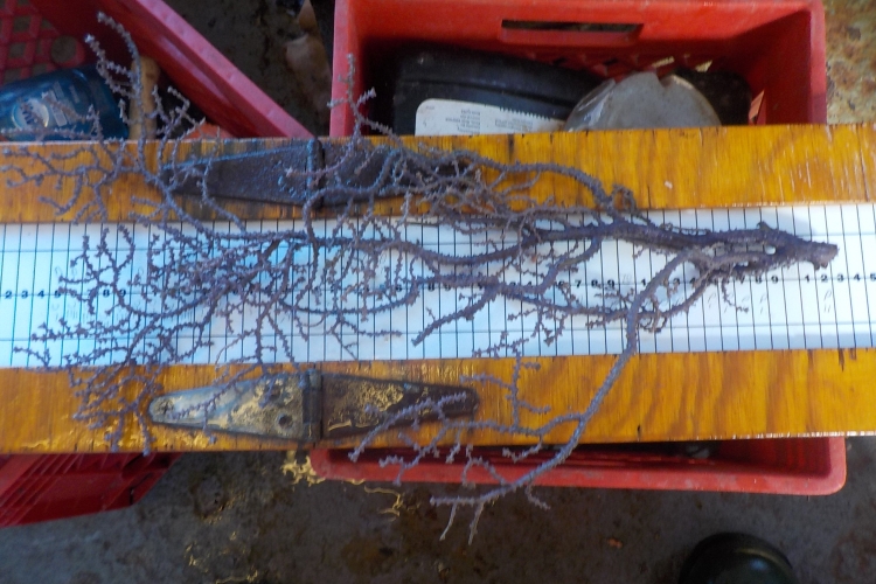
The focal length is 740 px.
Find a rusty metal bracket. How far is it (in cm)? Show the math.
Pixel: (310, 404)
Edges: (148, 411), (475, 400)
Span in pixels = √((475 − 148)² + (411 − 400)²) = 327 px
Actual span ≈ 19.2 cm
Depth = focal length × actual span / span in pixels = 740 × 19.2 / 327 = 43.4 cm
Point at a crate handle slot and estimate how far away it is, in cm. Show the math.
Pixel: (569, 33)
Edges: (500, 32), (640, 33)
Span in pixels = √((640 − 500)² + (33 − 32)²) = 140 px
Actual span ≈ 9.9 cm
Depth = focal length × actual span / span in pixels = 740 × 9.9 / 140 = 52.3 cm
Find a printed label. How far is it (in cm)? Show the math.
Pixel: (477, 119)
Edges: (417, 116), (562, 124)
Span in pixels = √((562 − 417)² + (124 − 116)²) = 145 px
Actual span ≈ 10.1 cm
Depth = focal length × actual span / span in pixels = 740 × 10.1 / 145 = 51.5 cm
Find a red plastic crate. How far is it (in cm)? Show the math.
Pixel: (638, 466)
Edges: (315, 471), (843, 466)
Span in pixels = √((843 − 315)² + (471 − 466)²) = 528 px
Actual span ≈ 33.4 cm
Depth = focal length × actual span / span in pixels = 740 × 33.4 / 528 = 46.8 cm
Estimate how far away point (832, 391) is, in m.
0.442
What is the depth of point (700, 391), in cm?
44.4
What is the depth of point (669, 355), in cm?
44.4
